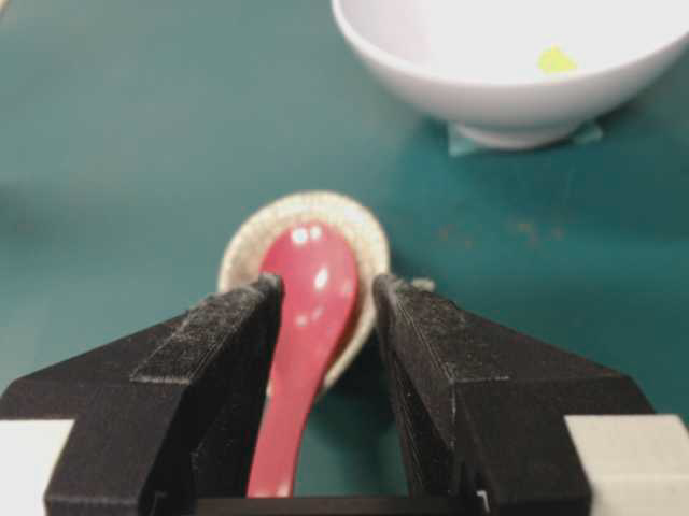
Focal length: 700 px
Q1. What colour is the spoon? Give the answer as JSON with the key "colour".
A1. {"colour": "red"}

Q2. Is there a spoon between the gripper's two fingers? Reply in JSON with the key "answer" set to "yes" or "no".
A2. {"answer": "yes"}

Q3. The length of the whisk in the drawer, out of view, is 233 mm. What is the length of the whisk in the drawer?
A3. The whisk in the drawer is 233 mm long.

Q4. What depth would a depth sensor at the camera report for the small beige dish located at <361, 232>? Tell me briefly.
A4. Roughly 10.1 in from the viewpoint.

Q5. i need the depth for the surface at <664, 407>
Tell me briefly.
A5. Somewhere near 8.8 in.

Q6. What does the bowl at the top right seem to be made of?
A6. The bowl seems to be made of a smooth, hard material such as ceramic or plastic.

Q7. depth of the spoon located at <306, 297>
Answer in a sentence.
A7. It's roughly 9.9 in from the lens.

